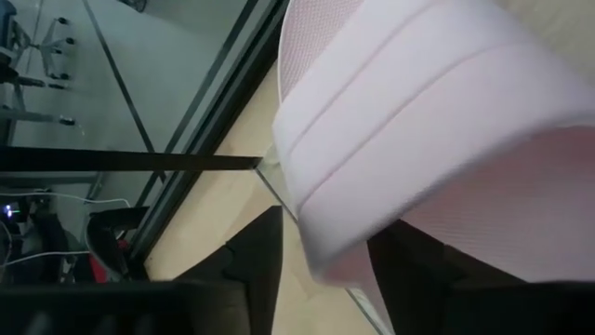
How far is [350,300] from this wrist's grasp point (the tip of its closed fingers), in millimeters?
122

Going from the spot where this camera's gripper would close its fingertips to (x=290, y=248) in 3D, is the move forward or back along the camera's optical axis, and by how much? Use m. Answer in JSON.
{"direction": "forward", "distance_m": 0.129}

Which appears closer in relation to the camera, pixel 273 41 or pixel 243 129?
pixel 273 41

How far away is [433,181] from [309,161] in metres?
0.05

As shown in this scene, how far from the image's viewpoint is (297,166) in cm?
11.7

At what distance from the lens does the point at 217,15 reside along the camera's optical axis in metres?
1.64

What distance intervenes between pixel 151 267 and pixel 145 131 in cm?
205.4

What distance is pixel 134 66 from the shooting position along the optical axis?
2.28m

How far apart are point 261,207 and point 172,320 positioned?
223 millimetres

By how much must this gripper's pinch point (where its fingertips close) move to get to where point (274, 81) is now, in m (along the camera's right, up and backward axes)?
(-0.031, 0.092, -0.138)

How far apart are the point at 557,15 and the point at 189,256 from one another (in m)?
0.34

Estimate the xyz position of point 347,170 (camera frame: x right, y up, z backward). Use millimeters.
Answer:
(16, 0, -101)

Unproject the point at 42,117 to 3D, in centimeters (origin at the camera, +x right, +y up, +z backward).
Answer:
(-273.8, 56.1, -316.4)

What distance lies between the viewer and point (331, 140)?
10.9cm

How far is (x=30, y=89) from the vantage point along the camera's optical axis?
329.0 centimetres

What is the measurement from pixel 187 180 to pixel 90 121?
3.18 metres

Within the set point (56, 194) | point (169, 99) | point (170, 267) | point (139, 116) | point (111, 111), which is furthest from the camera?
point (56, 194)

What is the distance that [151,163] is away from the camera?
0.16 meters

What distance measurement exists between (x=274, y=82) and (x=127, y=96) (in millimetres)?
2552

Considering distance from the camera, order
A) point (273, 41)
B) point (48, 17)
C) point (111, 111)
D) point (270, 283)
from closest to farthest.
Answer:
point (270, 283), point (273, 41), point (111, 111), point (48, 17)

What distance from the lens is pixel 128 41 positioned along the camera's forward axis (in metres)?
2.33

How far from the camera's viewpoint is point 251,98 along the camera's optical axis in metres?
0.26

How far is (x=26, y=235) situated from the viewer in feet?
7.50

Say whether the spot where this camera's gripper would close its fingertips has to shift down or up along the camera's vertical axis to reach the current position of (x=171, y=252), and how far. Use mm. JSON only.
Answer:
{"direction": "down", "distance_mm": 77}

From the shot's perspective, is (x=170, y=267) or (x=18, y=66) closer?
(x=170, y=267)

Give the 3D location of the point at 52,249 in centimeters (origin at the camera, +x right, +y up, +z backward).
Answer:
(-184.1, -59.0, -221.5)

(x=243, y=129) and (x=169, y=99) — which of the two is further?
(x=169, y=99)
